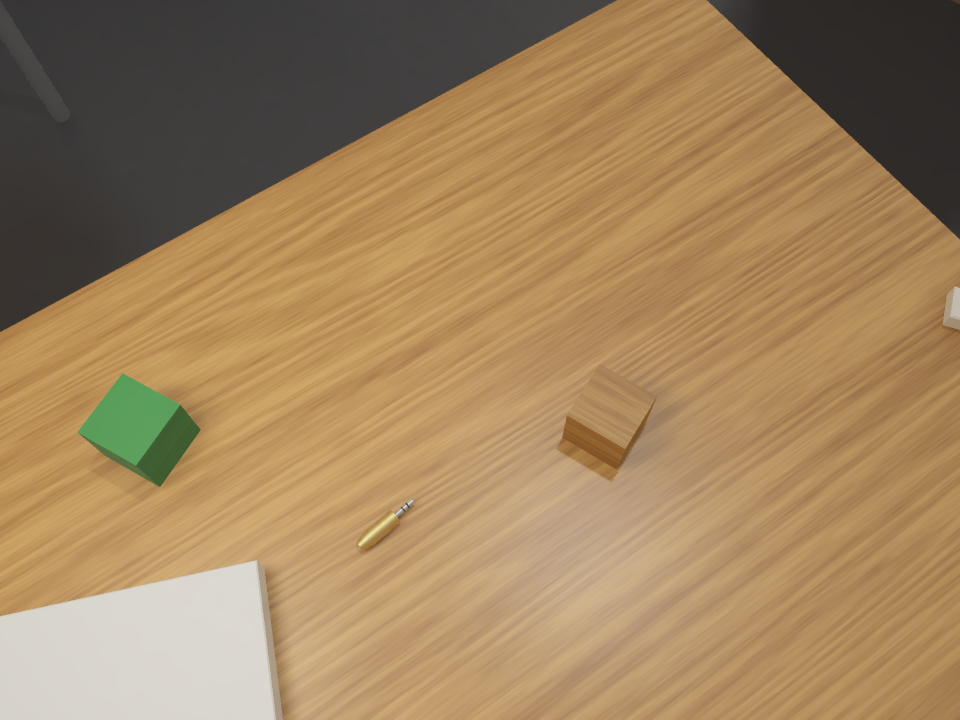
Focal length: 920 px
The picture puts the plug seen at [382, 526] at a depth of 53.8 cm.
In this image, the depth of the cube seen at [140, 429] is roughly 52.9 cm.
Pixel [116, 707] and the block seen at [608, 416] sit about 30.9 cm from each other.
The range from the camera to the block seen at [608, 416] is 53.4 cm.
The z-distance from the camera to pixel [383, 556] is 54.0 cm.
The distance from the cube seen at [140, 429] to the plug seen at [382, 526] is 14.9 cm.
